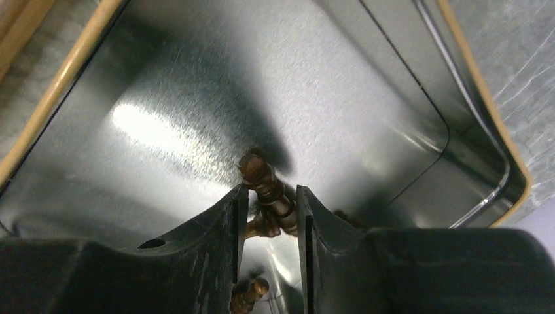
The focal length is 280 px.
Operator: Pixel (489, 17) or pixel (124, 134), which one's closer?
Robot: Pixel (124, 134)
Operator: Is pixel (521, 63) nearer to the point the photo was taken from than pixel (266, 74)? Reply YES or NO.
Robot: NO
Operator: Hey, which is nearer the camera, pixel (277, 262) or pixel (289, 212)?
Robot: Pixel (289, 212)
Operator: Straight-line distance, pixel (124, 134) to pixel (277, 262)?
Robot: 132 mm
